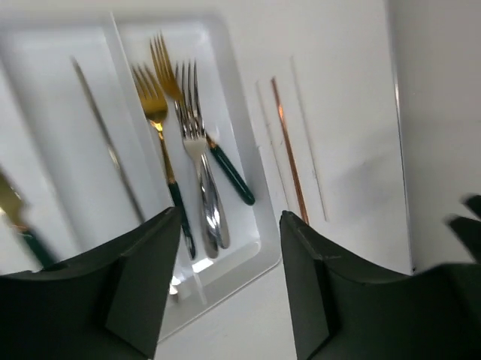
sideways move needed to align with the fork seen at (x=152, y=100)? Answer in a sentence.
Answer:
For the fingers to line up with the fork seen at (x=152, y=100), the hand should shift 7.4 centimetres left.
Is the white tray seen at (x=39, y=48) right of the gripper or left of it? Answer in a sentence.
Answer:
Relative to the end effector, the white tray seen at (x=39, y=48) falls on the left.
Q: how far are the fingertips from the dark green handle seen at (x=222, y=160)? Reply in plain English.
Answer:
Distance from the fingertips to the dark green handle seen at (x=222, y=160): 16.7 centimetres.
